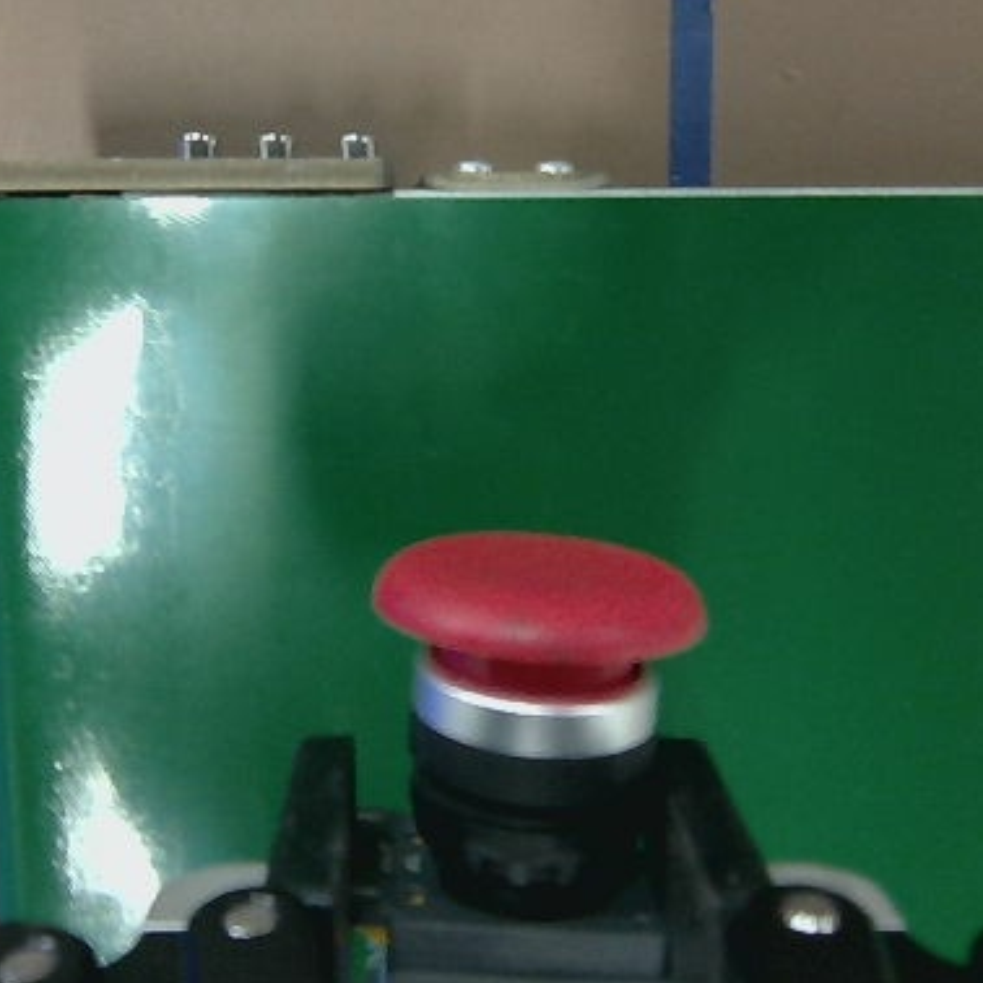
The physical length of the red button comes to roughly 3.7 cm.
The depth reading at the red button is 13.0 cm.
